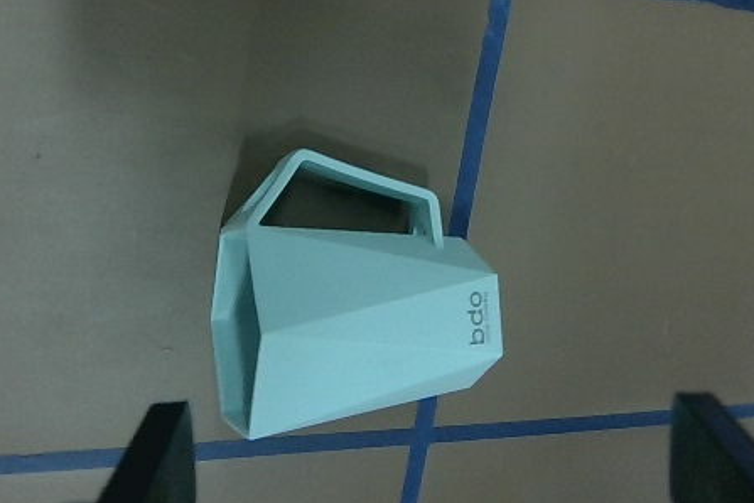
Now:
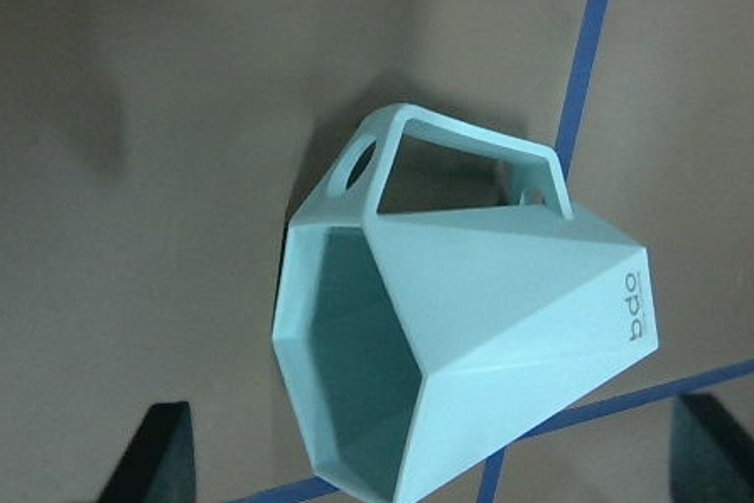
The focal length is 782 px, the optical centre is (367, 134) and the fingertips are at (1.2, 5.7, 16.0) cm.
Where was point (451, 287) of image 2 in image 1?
[306, 281]
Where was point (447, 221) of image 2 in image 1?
[315, 235]
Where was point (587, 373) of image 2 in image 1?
[424, 362]
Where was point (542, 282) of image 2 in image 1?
[388, 288]
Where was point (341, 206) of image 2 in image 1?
[244, 218]
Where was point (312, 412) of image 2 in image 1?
[229, 375]
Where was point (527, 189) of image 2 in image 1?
[417, 223]
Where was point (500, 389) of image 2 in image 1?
[339, 359]
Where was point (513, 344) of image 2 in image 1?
[347, 326]
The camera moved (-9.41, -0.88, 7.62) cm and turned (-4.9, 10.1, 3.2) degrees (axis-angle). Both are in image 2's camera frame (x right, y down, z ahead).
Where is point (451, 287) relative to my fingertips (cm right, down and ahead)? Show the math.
Same point in image 1: (306, 281)
Lens distortion: small
Corrected for the turn = (306, 281) rotated by (4.9, -10.1, -3.2) degrees = (172, 223)
Disparity in x = 172 - 451 = -279 px
Pixels from centre = 172 - 367 = -195 px
Depth = (focal length * move right - pixels from centre * move ahead) / disparity = (782 * (-9.41) - (-195) * 7.62) / (-279) = (-7358.62 - (-1485.9)) / (-279) = -5872.72 / (-279) = 21.0 cm
Right of the camera = (x - centre x) * depth / focal length = (451 - 367) * 21.0 / 782 = 2.3 cm
Down from the camera = (y - centre y) * depth / focal length = (287 - 134) * 21.0 / 782 = 4.1 cm
Offset = (right, down, depth) - fingertips = (2.3, 4.1, 21.0) - (1.2, 5.7, 16.0) = (1.1, -1.6, 5.0) cm
Would the fingertips close on that exact spot? no
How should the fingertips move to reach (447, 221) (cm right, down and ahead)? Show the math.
Same point in image 1: (315, 235)
Lens distortion: small
Corrected for the turn = (315, 235) rotated by (4.9, -10.1, -3.2) degrees = (178, 176)
Disparity in x = 178 - 447 = -269 px
Pixels from centre = 178 - 367 = -189 px
Depth = (focal length * move right - pixels from centre * move ahead) / disparity = (782 * (-9.41) - (-189) * 7.62) / (-269) = (-7358.62 - (-1440.18)) / (-269) = -5918.44 / (-269) = 22.0 cm
Right of the camera = (x - centre x) * depth / focal length = (447 - 367) * 22.0 / 782 = 2.3 cm
Down from the camera = (y - centre y) * depth / focal length = (221 - 134) * 22.0 / 782 = 2.4 cm
Offset = (right, down, depth) - fingertips = (2.3, 2.4, 22.0) - (1.2, 5.7, 16.0) = (1.1, -3.3, 6.0) cm
Would the fingertips close on that exact spot? no
